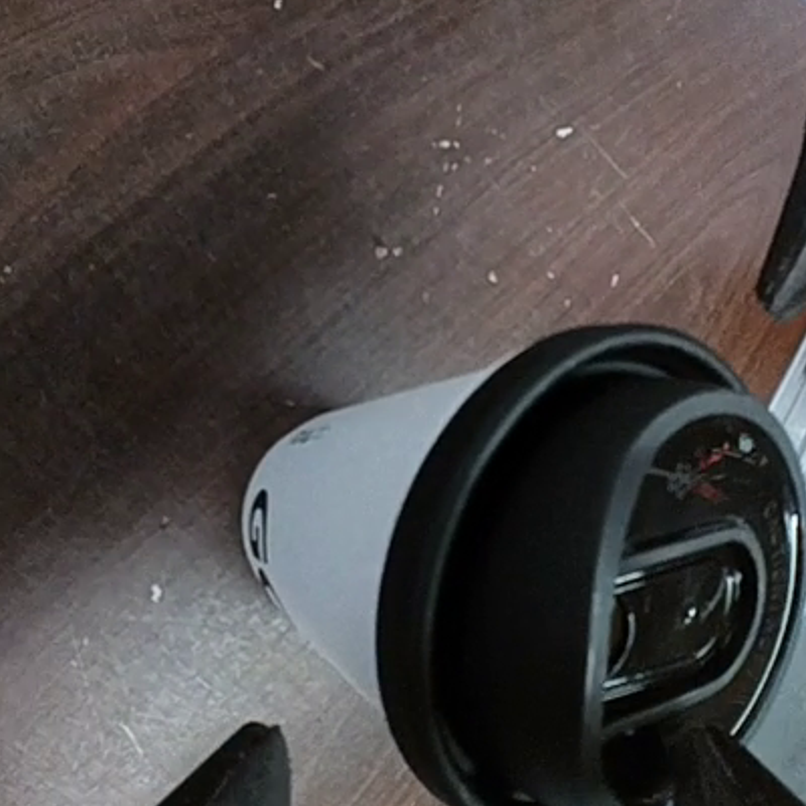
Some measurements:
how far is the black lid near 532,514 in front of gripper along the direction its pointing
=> It's 0.007 metres.
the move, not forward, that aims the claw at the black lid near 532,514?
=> It needs 0.006 metres right and 0.041 metres up.
